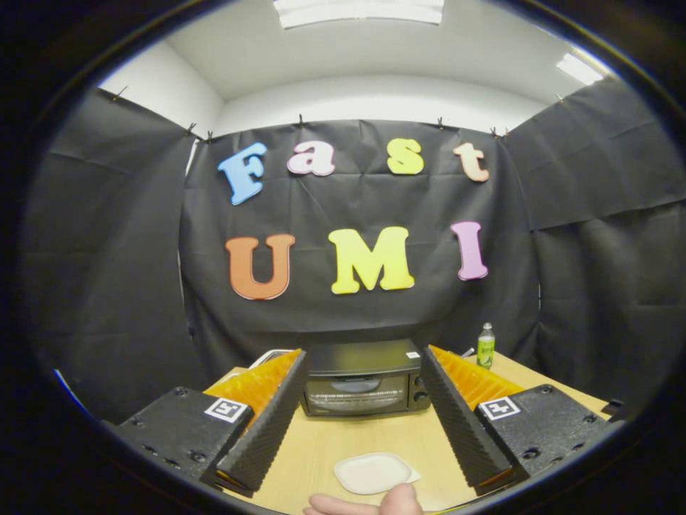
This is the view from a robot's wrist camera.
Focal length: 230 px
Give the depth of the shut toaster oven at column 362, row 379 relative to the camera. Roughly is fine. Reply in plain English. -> 18 inches, roughly.
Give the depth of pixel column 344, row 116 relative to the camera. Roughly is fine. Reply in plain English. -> 46 inches, roughly.
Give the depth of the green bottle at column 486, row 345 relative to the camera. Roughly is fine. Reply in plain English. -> 24 inches, roughly.
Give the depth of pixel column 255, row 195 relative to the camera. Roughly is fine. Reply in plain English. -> 38 inches, roughly.
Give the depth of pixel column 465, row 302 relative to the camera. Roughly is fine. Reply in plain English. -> 36 inches, roughly.
